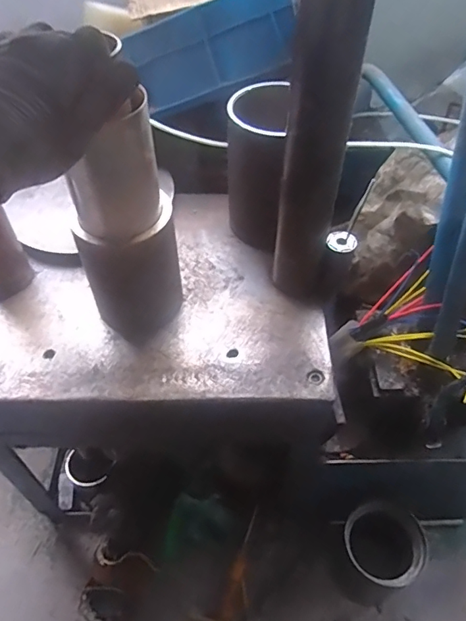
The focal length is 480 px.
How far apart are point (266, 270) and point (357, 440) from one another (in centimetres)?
27.9

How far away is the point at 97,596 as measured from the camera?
30.26 inches

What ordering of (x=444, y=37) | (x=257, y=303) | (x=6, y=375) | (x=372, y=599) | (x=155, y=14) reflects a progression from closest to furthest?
(x=6, y=375)
(x=257, y=303)
(x=155, y=14)
(x=372, y=599)
(x=444, y=37)

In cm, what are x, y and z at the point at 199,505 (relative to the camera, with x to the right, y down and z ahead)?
(-5.7, 33.4, 82.3)

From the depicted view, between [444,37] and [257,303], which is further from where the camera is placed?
[444,37]

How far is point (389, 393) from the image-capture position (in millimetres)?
671

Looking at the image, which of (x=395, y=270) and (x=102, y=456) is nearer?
(x=395, y=270)

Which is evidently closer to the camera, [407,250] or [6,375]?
[6,375]

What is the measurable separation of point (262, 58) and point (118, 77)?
421mm

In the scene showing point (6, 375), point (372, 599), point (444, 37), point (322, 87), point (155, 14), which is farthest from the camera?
point (444, 37)

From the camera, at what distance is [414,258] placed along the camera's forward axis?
2.358 ft

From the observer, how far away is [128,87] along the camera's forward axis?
0.363 metres

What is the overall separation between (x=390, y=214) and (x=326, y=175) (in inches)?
11.25

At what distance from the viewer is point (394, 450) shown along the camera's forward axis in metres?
0.679

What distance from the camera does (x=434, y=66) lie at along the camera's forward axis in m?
1.090

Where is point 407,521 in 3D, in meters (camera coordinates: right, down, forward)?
(0.273, 0.332, 0.755)

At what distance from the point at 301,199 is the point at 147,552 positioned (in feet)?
2.094

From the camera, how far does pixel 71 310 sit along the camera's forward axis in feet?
2.069

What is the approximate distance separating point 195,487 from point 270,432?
244 millimetres

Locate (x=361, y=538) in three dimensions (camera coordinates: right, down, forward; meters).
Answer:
(0.208, 0.371, 0.784)

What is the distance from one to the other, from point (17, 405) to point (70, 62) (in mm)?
382

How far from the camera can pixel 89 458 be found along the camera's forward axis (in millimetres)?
876

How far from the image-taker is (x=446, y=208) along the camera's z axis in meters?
0.564
